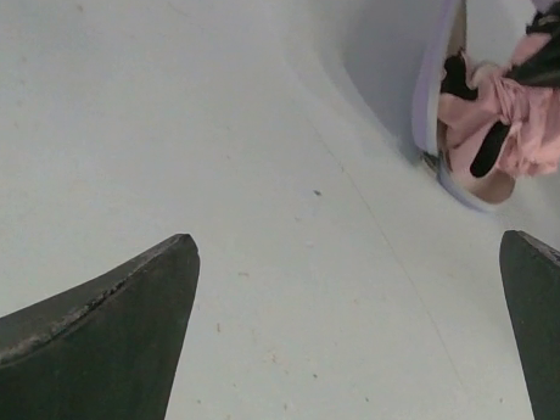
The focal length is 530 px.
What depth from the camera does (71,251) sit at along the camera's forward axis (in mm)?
313

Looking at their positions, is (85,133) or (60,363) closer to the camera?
(60,363)

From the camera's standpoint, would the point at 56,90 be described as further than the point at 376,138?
No

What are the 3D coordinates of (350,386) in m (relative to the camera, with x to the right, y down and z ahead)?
(0.047, 0.117, 0.350)

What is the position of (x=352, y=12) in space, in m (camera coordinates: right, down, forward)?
(0.071, -0.193, 0.497)

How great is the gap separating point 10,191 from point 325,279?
7.87 inches

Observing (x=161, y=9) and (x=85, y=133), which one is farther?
(x=161, y=9)

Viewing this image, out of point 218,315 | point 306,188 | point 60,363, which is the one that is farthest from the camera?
point 306,188

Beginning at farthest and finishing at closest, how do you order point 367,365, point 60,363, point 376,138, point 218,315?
point 376,138, point 367,365, point 218,315, point 60,363

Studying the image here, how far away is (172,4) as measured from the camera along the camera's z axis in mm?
410

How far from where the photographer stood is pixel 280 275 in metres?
0.359

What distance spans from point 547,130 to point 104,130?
1.119ft

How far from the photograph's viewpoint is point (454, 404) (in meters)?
0.377

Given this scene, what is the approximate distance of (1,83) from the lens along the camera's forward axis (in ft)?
1.095

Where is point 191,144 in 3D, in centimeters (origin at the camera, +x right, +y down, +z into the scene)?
(-5.9, -4.6, 36.9)

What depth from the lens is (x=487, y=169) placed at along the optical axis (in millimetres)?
429

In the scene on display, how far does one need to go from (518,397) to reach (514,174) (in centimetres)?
18.4

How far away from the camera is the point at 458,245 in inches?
17.28

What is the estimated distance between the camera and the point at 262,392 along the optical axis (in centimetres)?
32.6

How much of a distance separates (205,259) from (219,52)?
0.549ft

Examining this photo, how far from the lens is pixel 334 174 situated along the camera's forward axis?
1.346ft

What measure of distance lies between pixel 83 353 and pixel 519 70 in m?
0.436
